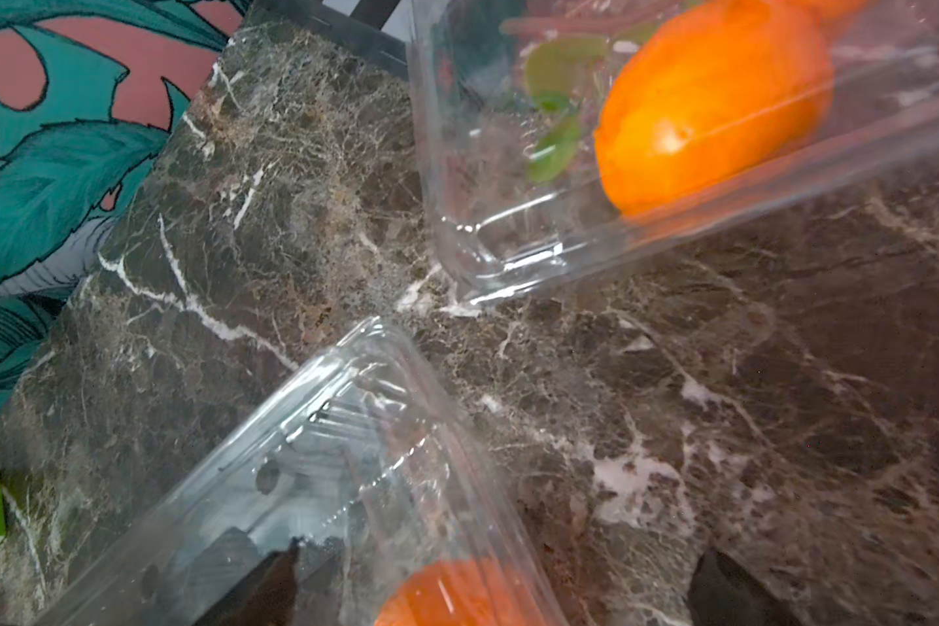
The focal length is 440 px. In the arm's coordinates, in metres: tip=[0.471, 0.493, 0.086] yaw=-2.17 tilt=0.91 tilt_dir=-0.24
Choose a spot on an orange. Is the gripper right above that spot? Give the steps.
Orange: at (722, 91)
Spot straight below the gripper: (569, 548)
Error right in the image ~ 0.060 m
Error up in the image ~ 0.095 m
Image right, in the arm's axes = (cos(yaw), sin(yaw)) = (cos(-2.17), sin(-2.17)) = (-0.564, -0.826)
Image up, in the arm's axes = (-sin(yaw), cos(yaw)) = (0.826, -0.564)
Move = error right * image right + error up * image up = 0.060 * (-0.564, -0.826) + 0.095 * (0.826, -0.564) = (0.045, -0.103) m
Goal = tip + move = (0.471, 0.493) + (0.045, -0.103) = (0.516, 0.390) m
Length of the move = sqrt(0.045**2 + (-0.103)**2) = 0.112 m
Lined up (within 0.02 m)? 0.112 >= 0.02, so no
